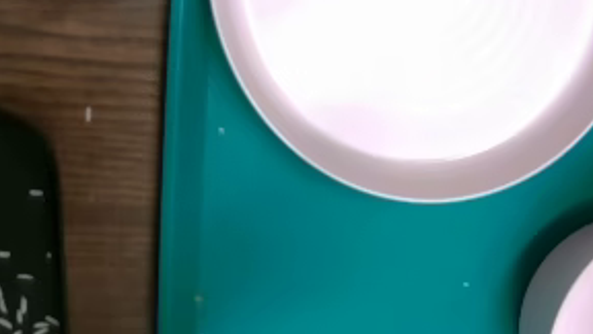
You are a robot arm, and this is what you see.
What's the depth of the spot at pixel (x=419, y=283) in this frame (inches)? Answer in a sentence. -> From the lens, the spot at pixel (x=419, y=283) is about 12.0 inches away.
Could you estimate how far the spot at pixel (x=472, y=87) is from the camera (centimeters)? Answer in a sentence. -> From where the picture was taken, the spot at pixel (x=472, y=87) is about 29.5 centimeters away.
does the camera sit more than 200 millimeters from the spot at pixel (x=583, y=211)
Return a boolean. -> True
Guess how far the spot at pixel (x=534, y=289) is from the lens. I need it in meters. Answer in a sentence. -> Relative to the camera, the spot at pixel (x=534, y=289) sits at a depth of 0.309 meters.
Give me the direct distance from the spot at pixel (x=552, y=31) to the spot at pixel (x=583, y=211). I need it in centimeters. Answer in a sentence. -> Measured in 3D, the distance from the spot at pixel (x=552, y=31) to the spot at pixel (x=583, y=211) is 8.6 centimeters.
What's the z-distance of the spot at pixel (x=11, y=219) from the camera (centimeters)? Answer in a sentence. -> Measured from the camera, the spot at pixel (x=11, y=219) is 27.2 centimeters away.
